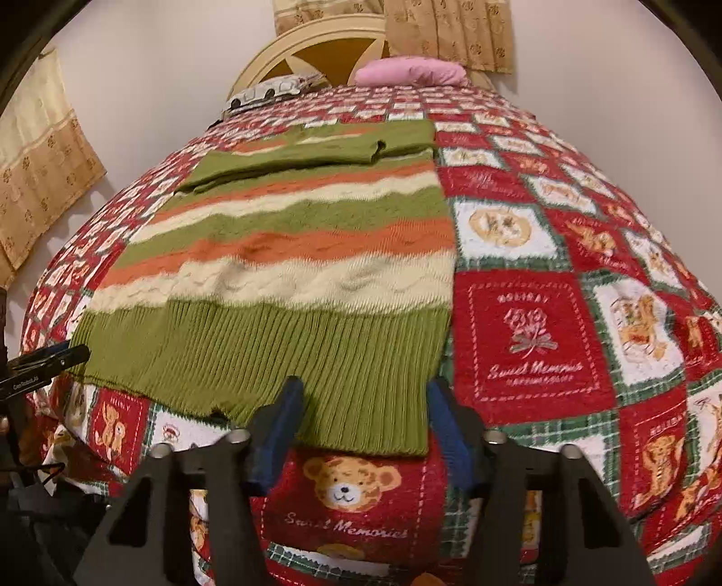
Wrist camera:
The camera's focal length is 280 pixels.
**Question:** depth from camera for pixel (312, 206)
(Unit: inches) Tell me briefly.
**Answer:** About 9.1 in.

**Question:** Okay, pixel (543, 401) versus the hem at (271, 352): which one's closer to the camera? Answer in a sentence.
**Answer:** It looks like pixel (543, 401) is nearer.

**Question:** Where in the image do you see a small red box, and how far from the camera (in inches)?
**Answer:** I can't find the small red box in this picture.

